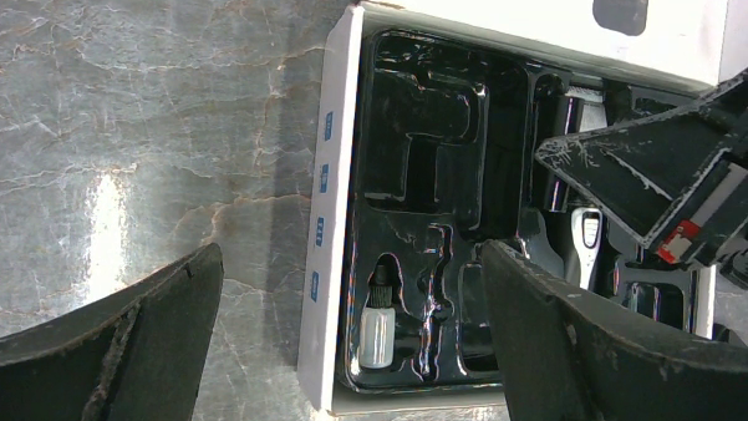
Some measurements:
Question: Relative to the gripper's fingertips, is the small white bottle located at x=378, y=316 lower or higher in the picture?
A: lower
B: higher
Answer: A: lower

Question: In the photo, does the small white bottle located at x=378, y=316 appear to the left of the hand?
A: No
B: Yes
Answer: A: No

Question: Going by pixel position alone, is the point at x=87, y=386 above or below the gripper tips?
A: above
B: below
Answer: B: below

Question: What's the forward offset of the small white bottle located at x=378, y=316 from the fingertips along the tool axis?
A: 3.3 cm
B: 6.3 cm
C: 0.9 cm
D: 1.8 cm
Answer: A: 3.3 cm

